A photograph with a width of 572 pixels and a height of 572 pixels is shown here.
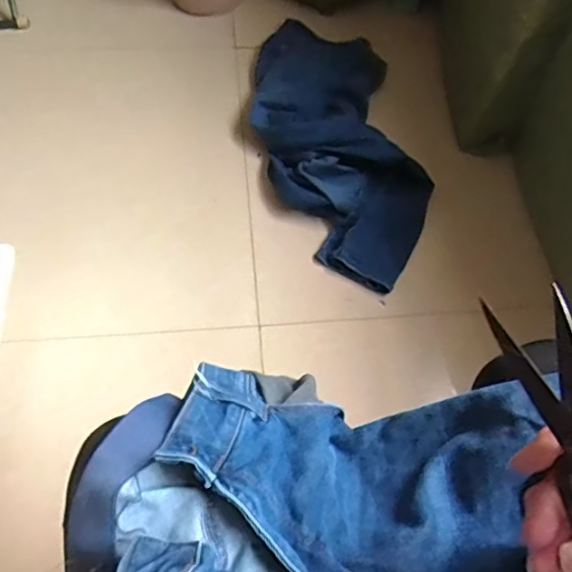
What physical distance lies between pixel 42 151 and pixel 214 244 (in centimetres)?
56.1

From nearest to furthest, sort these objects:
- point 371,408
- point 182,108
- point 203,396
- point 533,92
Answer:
point 203,396 < point 371,408 < point 533,92 < point 182,108

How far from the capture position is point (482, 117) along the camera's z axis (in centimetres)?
130.4

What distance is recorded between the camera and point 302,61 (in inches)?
54.74

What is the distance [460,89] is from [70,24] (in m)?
1.054

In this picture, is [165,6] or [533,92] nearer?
[533,92]

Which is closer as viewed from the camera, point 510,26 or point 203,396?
point 203,396

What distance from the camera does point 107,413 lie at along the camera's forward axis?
0.982 meters

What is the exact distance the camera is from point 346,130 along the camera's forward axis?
47.21 inches

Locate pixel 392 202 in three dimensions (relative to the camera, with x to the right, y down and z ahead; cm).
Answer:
(21.8, -17.2, 116.5)

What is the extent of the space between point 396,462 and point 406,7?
141.6 centimetres

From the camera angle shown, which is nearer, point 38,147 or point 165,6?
point 38,147

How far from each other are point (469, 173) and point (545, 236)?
8.96 inches

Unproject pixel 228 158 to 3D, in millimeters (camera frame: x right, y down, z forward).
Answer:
(-136, -300, 1339)

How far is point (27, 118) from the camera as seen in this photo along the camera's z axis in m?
1.459

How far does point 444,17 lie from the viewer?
1442 millimetres

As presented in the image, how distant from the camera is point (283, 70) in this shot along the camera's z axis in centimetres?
138.6

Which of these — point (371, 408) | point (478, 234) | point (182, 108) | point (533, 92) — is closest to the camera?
point (371, 408)

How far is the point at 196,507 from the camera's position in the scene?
1.191 ft

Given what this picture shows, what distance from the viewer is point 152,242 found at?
1.199 metres

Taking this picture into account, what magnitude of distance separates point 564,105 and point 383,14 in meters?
0.622

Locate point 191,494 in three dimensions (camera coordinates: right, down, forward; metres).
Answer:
(-0.061, 0.134, 0.365)

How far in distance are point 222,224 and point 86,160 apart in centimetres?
43.5
